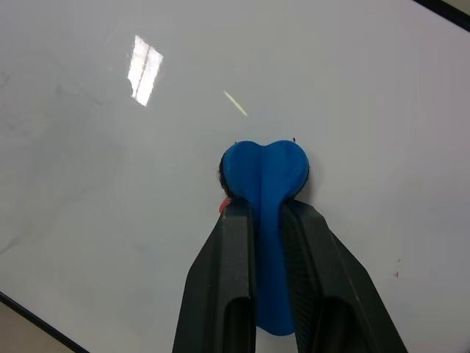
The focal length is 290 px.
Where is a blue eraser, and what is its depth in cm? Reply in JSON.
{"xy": [264, 173], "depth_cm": 10.1}
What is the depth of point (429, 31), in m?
0.10
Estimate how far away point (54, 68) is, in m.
0.12
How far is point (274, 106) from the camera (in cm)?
11.4
